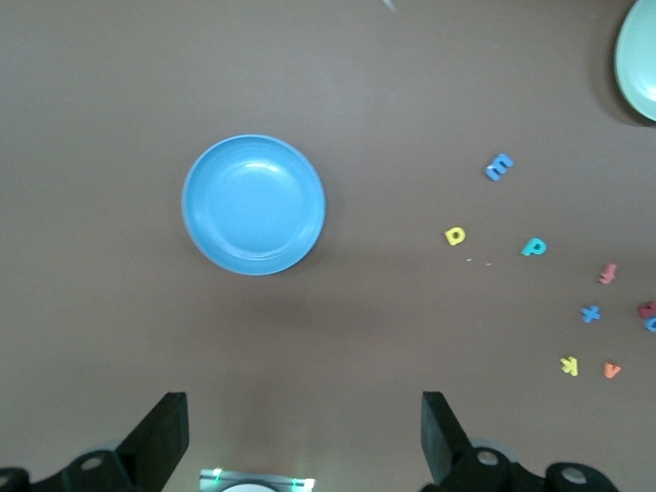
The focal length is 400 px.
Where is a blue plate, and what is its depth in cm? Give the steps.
Location: (253, 204)
Edges: (181, 205), (325, 205)
Size in pixels = 325 - 181 = 144 px
True size ~ 19.9 cm
Distance from the camera = focal length * true size / size in pixels = 400 * 19.9 / 144 = 55.3 cm
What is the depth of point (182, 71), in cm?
53.5
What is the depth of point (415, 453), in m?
0.687
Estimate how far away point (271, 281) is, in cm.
60.6
